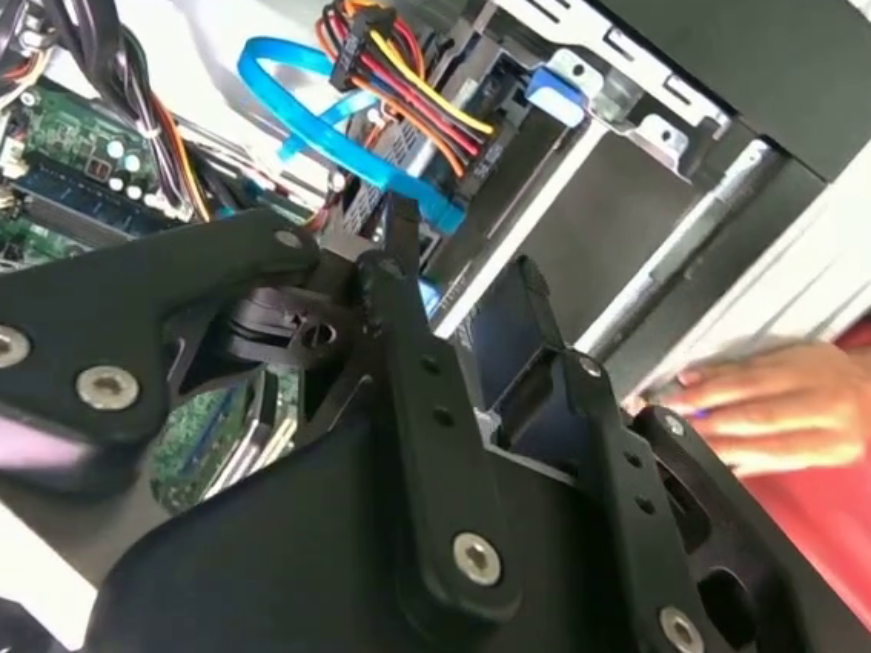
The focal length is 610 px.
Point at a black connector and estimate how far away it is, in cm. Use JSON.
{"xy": [372, 19], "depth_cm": 16.7}
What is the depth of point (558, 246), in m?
0.285
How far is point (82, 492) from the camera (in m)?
0.065
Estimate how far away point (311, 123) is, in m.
0.165
